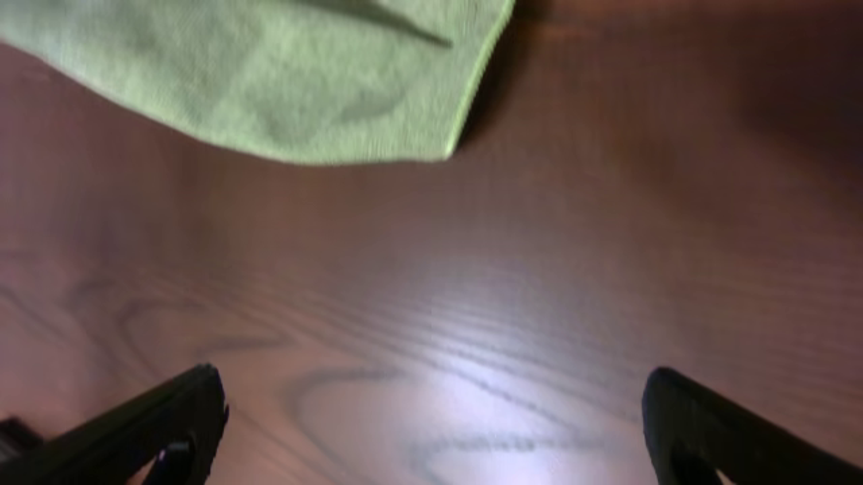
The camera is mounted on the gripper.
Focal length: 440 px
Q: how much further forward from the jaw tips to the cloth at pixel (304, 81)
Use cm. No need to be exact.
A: 18 centimetres.
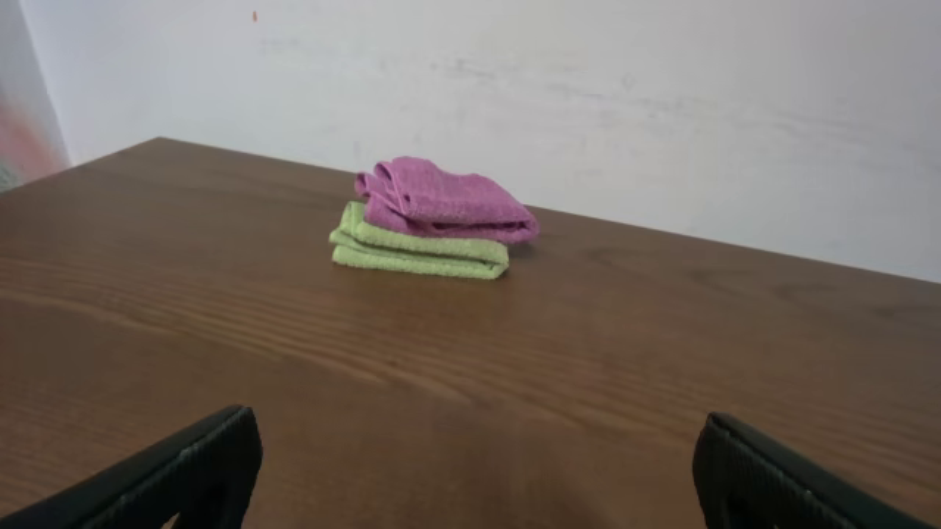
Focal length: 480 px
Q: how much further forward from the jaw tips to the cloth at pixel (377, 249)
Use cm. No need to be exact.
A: 33 centimetres.
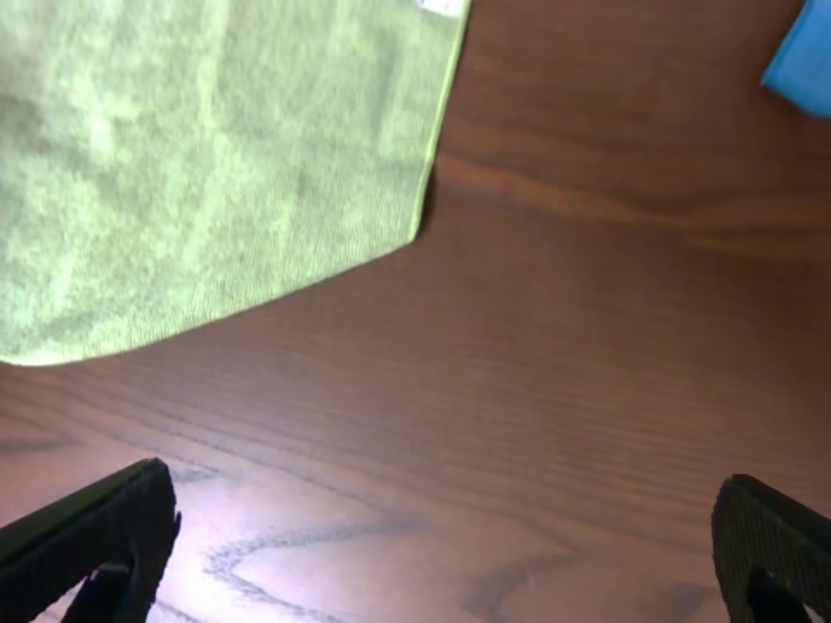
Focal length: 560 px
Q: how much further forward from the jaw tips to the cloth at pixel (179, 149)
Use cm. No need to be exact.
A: 26 centimetres.
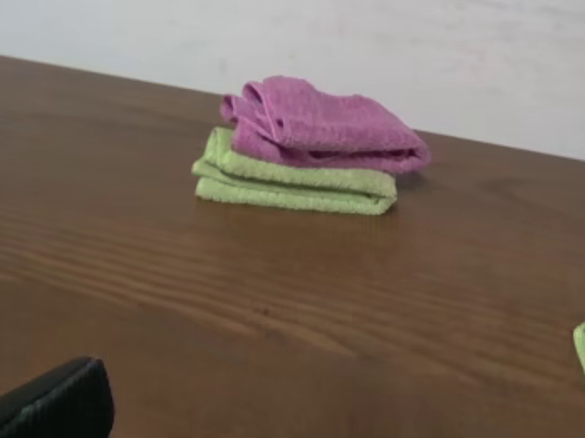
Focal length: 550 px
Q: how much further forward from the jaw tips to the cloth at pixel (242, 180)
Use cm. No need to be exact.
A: 33 centimetres.
